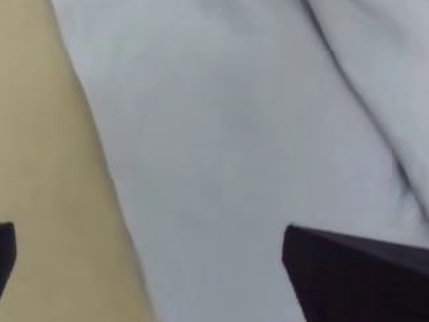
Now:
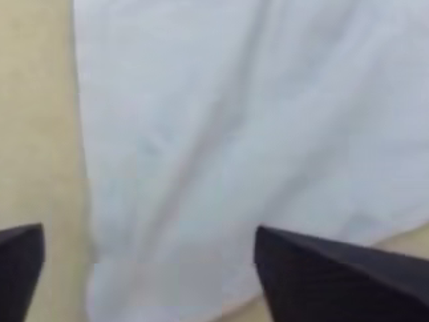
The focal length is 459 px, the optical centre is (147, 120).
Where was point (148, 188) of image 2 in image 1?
out of view
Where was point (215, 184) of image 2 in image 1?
[53, 303]
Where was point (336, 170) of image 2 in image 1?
[183, 305]
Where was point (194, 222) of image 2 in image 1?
out of view
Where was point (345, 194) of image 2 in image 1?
out of view
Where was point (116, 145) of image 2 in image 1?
out of view
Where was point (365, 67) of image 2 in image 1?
[250, 196]
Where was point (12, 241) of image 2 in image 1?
on the gripper
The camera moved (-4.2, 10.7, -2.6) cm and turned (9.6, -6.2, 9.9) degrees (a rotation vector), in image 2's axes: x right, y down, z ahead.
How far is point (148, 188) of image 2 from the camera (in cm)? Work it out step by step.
In image 1: out of view, so can't triangulate
Depth ≈ 23.6 cm
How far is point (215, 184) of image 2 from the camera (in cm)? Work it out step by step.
In image 1: (53, 303)
Lens distortion: too large to triangulate
Depth ≈ 23.9 cm
